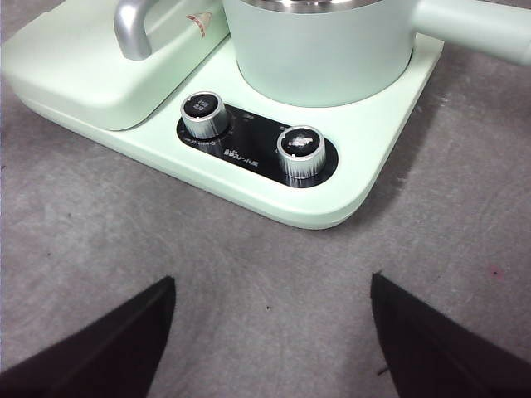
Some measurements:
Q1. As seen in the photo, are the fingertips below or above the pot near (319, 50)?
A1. The fingertips appear below the pot near (319, 50) in the photo.

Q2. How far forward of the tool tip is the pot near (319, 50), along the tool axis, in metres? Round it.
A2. Looks like 0.17 m.

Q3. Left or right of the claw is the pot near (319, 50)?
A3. Pretty sure it's right.

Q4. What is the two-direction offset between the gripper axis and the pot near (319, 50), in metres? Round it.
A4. You'd move 0.03 m right and 0.07 m up.

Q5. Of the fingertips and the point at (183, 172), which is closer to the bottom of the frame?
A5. The fingertips are nearer the bottom of the frame than the point at (183, 172).

